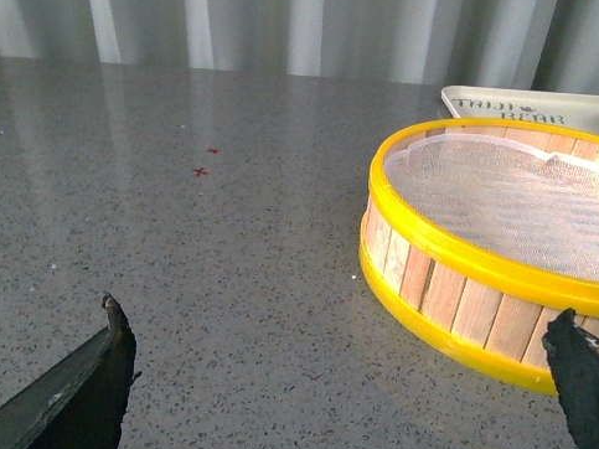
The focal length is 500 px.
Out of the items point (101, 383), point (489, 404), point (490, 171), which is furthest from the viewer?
point (490, 171)

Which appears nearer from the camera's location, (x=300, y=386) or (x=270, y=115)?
(x=300, y=386)

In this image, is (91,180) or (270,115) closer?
(91,180)

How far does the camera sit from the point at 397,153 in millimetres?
350

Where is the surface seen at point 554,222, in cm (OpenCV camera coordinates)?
(17.2, -0.1, 33.5)

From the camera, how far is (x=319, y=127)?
1.830 ft

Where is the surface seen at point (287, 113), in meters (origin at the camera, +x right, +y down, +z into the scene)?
(-0.015, -0.132, 0.593)

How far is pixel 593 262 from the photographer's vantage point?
0.296 m

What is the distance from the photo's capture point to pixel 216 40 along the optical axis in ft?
2.289

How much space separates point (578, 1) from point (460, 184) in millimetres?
487

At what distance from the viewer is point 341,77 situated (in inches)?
29.26

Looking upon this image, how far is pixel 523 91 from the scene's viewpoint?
703 mm

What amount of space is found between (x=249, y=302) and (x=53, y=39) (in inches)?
25.47

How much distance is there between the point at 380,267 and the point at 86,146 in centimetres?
32.8

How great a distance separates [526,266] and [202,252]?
7.84 inches

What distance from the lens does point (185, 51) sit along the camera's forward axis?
0.732 m

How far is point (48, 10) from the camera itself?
715 millimetres

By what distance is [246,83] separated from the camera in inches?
27.50

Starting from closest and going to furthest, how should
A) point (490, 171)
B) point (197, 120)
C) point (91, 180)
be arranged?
point (490, 171), point (91, 180), point (197, 120)

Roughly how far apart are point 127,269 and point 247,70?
50.5cm

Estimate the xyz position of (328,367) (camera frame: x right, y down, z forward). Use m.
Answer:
(0.014, 0.073, 0.251)

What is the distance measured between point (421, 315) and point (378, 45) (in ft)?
1.791

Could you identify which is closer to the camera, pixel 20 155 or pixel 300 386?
pixel 300 386
